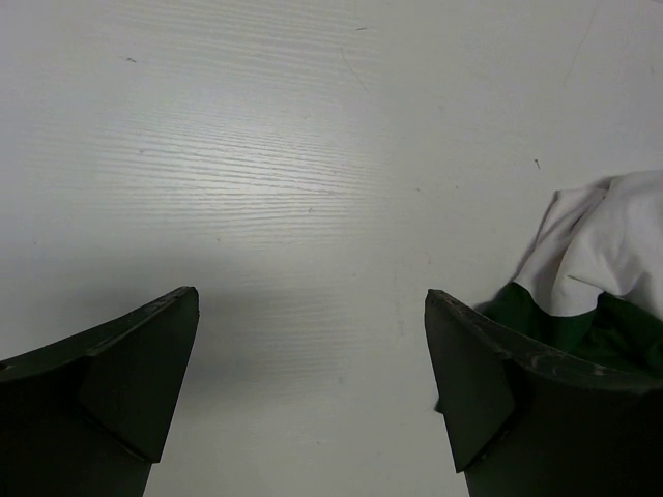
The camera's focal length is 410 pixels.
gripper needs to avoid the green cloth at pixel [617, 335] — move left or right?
left

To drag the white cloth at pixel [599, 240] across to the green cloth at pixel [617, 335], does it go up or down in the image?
down

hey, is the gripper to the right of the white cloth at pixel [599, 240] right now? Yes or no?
no

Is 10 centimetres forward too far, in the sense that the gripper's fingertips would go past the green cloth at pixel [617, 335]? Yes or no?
yes

